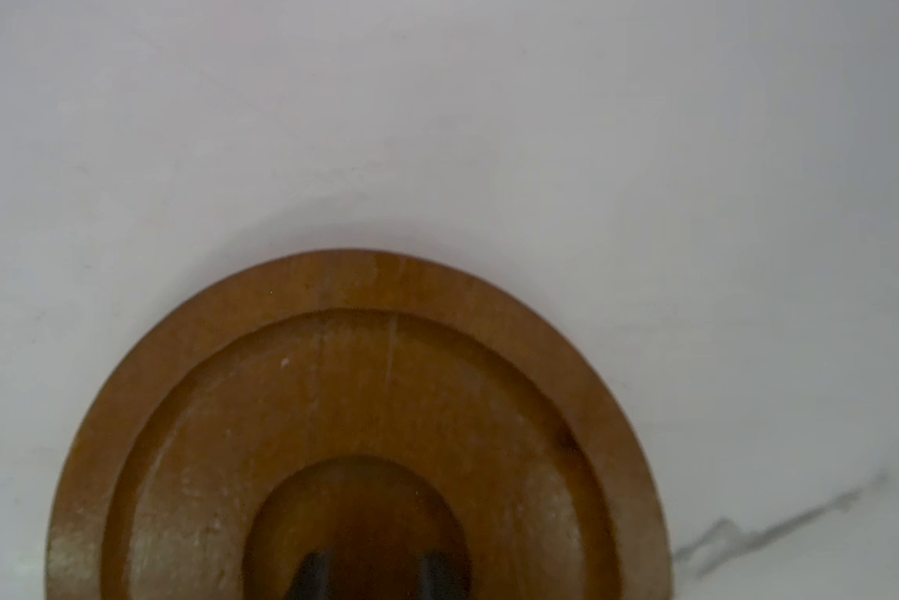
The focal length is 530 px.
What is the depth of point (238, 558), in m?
0.089
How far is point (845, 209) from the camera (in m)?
0.095
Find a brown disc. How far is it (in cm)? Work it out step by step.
Position in the image: (350, 405)
Edges: (53, 517), (662, 517)
Size in pixels = 662 - 53 = 609 px
Actual size: about 9.9 cm
Depth = focal length * actual size / size in pixels = 530 * 9.9 / 609 = 8.6 cm
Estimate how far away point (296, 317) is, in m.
0.089
